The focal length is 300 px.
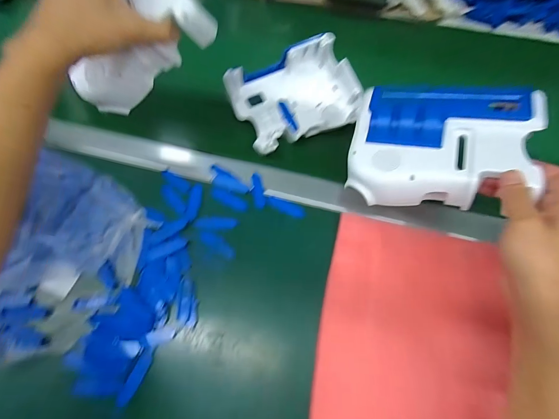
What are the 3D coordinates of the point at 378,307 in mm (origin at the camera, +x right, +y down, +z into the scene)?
(118, 117, 357)

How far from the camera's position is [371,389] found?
1.073 feet

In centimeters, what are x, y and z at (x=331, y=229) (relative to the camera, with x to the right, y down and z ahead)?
(6.8, 2.7, 39.4)

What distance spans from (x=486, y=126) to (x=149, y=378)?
1.476 feet

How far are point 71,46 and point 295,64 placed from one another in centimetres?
32.6

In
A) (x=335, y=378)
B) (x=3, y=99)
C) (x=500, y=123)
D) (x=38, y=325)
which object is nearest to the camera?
(x=3, y=99)

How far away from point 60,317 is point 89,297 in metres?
0.039

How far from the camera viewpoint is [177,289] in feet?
1.223

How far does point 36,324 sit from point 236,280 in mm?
248

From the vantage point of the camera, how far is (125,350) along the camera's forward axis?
34.4 cm

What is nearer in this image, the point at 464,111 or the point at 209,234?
the point at 464,111

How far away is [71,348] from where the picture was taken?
0.349 meters

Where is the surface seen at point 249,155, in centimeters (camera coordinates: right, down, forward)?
(-4.6, -8.4, 46.9)

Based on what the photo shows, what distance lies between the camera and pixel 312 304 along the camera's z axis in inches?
14.44

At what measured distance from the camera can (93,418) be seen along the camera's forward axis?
311 mm

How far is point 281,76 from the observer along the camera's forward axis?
1.582 ft

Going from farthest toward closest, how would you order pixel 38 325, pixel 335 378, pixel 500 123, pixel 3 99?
pixel 38 325
pixel 335 378
pixel 500 123
pixel 3 99

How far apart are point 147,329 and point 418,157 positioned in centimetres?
35.9

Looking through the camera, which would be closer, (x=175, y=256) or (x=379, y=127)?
(x=379, y=127)

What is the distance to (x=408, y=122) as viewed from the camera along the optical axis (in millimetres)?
313

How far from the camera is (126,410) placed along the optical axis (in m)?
0.321

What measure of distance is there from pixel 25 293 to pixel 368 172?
1.461 feet

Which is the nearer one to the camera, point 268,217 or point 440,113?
point 440,113
